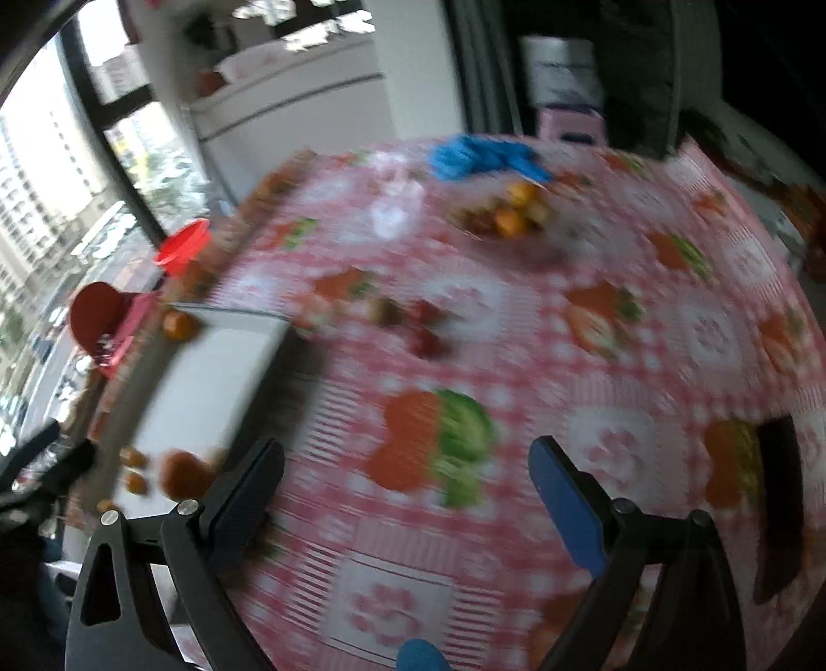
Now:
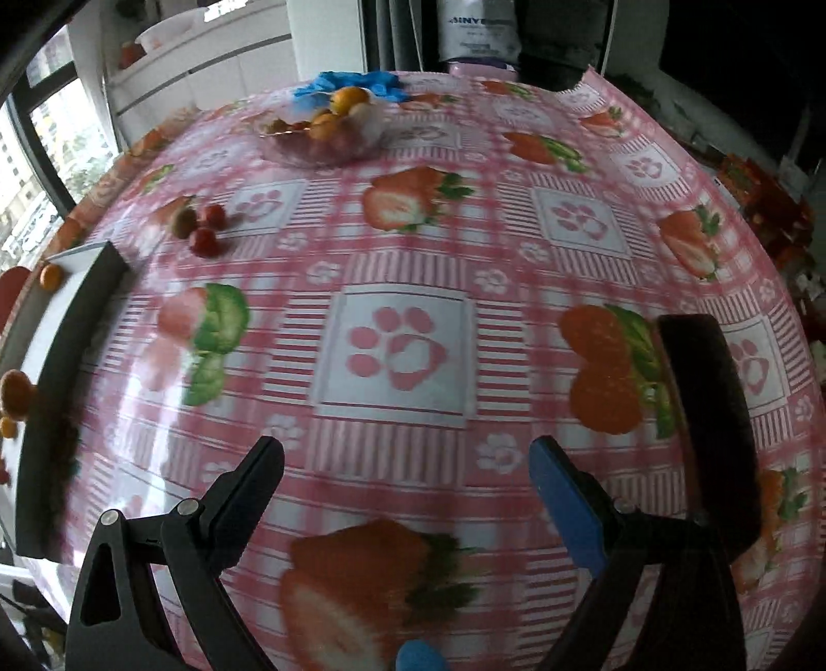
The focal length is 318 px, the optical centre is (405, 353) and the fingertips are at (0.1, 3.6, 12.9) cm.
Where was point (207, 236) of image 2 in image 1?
[428, 338]
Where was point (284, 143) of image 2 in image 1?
[481, 241]
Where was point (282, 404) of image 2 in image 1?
[537, 507]
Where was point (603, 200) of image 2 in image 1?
[723, 309]
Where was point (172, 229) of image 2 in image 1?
[366, 314]
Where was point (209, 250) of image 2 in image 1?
[428, 351]
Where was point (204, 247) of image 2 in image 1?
[425, 349]
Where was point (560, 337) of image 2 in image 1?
[703, 446]
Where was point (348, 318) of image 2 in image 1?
[581, 437]
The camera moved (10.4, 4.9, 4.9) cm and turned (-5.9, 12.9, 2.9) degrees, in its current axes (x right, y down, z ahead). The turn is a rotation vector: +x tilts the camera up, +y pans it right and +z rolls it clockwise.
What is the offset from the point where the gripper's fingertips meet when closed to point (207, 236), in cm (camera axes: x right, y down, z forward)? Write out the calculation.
In image 1: (428, 338)
Lens distortion: too large to triangulate
Depth ≈ 18.3 cm
Right of the camera ≈ -14.0 cm
Down from the camera ≈ -8.3 cm
From the fingertips = (right, down, depth) − fingertips = (-14.0, -8.3, 18.3) − (0.1, 3.6, 12.9) = (-14.1, -11.9, 5.4) cm
Between the fingers? no
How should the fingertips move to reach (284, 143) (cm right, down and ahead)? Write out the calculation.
In image 1: (481, 241)
Lens distortion: too large to triangulate
Depth ≈ 20.1 cm
Right of the camera ≈ -9.7 cm
Down from the camera ≈ -16.8 cm
From the fingertips = (right, down, depth) − fingertips = (-9.7, -16.8, 20.1) − (0.1, 3.6, 12.9) = (-9.8, -20.4, 7.2) cm
Between the fingers? no
